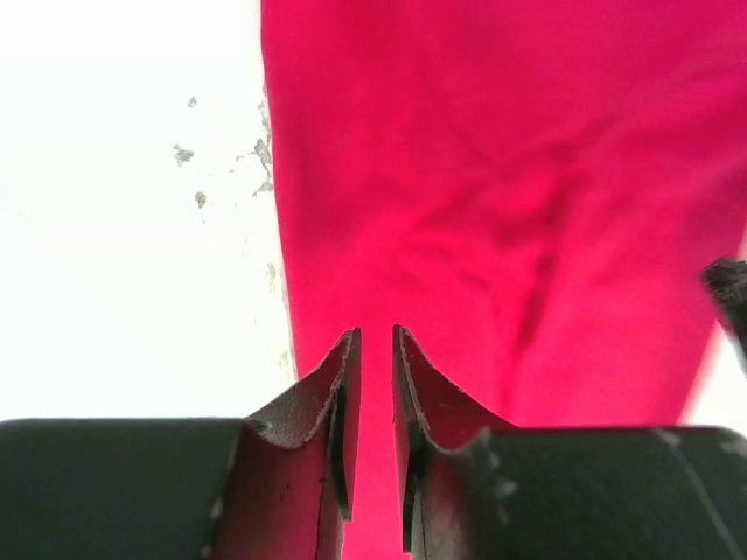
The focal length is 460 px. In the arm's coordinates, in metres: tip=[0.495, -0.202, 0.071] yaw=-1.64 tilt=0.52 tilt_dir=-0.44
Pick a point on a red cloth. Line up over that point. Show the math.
Red cloth: at (511, 175)
Going straight down, the gripper lands at: (353, 283)
Error right in the image: about 0.067 m
Error up in the image: about 0.043 m
Image right, in the arm's axes = (cos(yaw), sin(yaw)) = (cos(-1.64), sin(-1.64)) = (-0.069, -0.998)
Image up, in the arm's axes = (-sin(yaw), cos(yaw)) = (0.998, -0.069)
Move = error right * image right + error up * image up = 0.067 * (-0.069, -0.998) + 0.043 * (0.998, -0.069) = (0.038, -0.070) m
New position = tip + move = (0.495, -0.202) + (0.038, -0.070) = (0.533, -0.272) m
Distance to move = sqrt(0.038^2 + (-0.070)^2) = 0.080 m
Already lined up (within 0.02 m)? 0.080 >= 0.02, so no
